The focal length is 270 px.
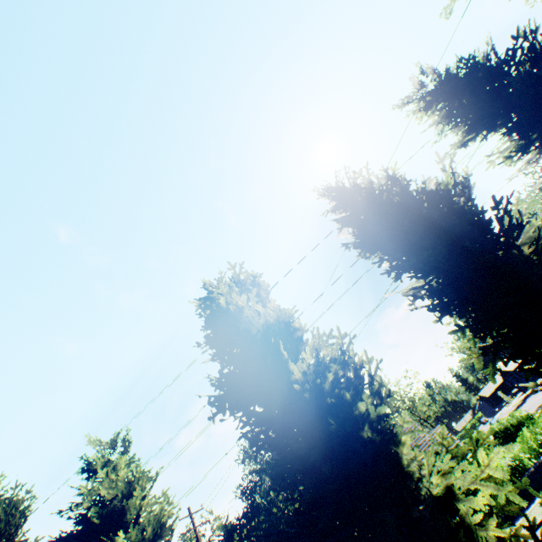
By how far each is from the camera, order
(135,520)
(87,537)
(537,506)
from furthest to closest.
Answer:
1. (537,506)
2. (135,520)
3. (87,537)

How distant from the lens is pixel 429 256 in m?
6.46

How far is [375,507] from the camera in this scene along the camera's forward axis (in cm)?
479

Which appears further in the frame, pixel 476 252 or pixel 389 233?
pixel 389 233

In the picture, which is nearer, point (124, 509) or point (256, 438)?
point (256, 438)

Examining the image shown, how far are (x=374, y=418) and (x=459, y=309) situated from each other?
3540mm

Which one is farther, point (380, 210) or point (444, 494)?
point (380, 210)

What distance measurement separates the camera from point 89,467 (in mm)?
7582

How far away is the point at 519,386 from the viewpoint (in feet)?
241

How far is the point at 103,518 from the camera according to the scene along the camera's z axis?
6547 mm

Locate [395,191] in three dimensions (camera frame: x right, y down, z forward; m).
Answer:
(3.65, -2.33, 7.98)

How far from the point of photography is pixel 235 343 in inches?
309

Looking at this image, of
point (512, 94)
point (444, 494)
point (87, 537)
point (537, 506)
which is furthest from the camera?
point (537, 506)

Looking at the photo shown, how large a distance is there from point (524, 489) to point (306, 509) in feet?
61.3

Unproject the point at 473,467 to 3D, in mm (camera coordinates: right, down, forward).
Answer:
(3134, 3029, 4188)

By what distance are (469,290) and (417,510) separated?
4.20 meters

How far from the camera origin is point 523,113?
24.1 ft

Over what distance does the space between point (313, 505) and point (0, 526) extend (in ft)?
37.7

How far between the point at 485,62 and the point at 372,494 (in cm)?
1290

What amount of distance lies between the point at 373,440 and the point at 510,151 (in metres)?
9.96

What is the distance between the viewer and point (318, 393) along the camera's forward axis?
5.09 metres

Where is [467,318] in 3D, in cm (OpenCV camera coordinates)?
(458, 111, 631)

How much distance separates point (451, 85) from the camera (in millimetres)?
8828
